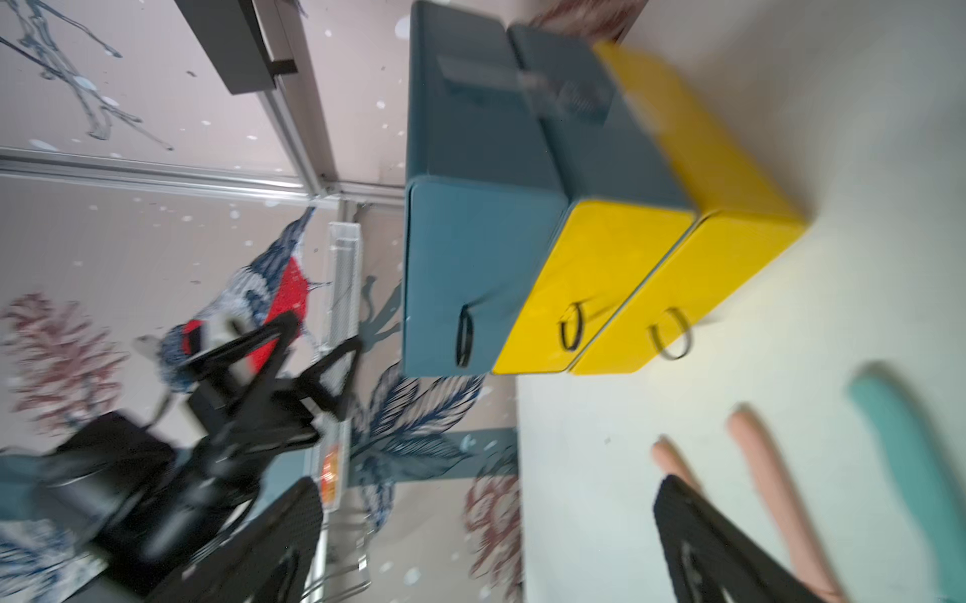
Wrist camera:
**I'd like the distance from the camera to the drawer at (459, 275). No need to be exact. Reply in plain English.**
Roughly 19 cm from the viewpoint.

**The gripper must shift which way to line up with the drawer at (459, 275), left or right? Reply in plain English.**
Left for the drawer at (459, 275).

**tell me up or down in the wrist image to point at the drawer at (459, 275)
Reply in plain English.**
Up, in the image.

